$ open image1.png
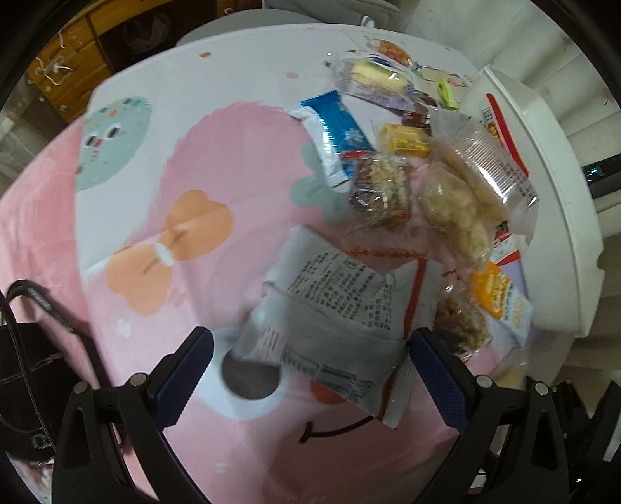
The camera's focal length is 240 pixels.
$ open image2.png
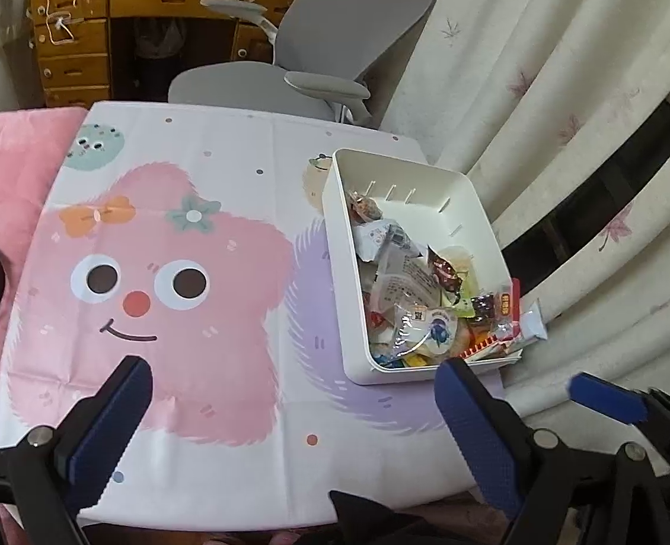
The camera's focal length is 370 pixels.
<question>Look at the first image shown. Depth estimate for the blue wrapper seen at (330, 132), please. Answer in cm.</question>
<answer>Approx. 15.6 cm.</answer>
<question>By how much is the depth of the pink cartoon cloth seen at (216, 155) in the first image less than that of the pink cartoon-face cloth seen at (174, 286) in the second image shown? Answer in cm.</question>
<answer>24.9 cm.</answer>
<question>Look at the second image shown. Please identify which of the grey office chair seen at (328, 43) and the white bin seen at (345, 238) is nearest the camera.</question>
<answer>The white bin.</answer>
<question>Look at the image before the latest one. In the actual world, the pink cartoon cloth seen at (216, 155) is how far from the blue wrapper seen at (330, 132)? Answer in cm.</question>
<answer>Approx. 8.8 cm.</answer>
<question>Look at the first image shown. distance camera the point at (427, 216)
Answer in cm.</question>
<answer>Approx. 17.5 cm.</answer>
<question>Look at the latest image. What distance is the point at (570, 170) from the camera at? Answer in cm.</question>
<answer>Approx. 40.1 cm.</answer>
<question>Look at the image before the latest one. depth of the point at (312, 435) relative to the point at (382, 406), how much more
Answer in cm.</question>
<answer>Approx. 4.3 cm.</answer>
